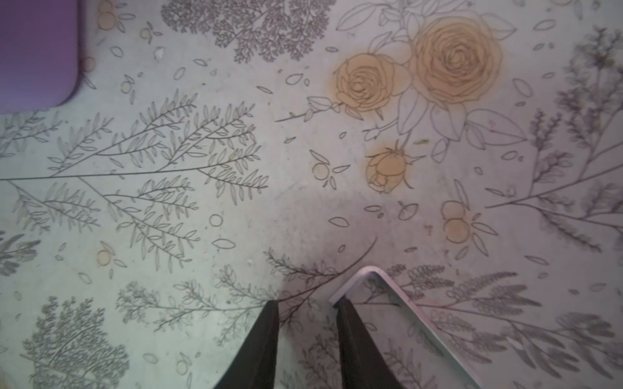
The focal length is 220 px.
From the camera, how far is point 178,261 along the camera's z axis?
107mm

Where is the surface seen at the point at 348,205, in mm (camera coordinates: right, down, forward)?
(19, 7, 100)

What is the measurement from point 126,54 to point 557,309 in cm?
23.1

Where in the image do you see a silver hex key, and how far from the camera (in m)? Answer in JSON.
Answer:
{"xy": [350, 283], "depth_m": 0.098}

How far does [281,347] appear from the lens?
10.0 centimetres

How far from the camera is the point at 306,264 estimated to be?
0.330 ft

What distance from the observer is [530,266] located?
0.091 meters

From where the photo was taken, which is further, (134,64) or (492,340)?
(134,64)

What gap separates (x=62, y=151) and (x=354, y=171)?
0.154 metres

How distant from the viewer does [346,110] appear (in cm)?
10.3

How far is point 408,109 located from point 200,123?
0.101 meters

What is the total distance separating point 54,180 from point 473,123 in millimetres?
211

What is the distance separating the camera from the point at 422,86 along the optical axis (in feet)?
0.327

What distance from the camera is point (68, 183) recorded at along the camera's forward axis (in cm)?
11.5

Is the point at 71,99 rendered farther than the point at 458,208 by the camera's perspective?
Yes

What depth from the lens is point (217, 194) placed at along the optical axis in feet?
0.350

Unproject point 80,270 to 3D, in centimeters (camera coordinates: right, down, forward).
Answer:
(-11.7, 3.9, 11.2)
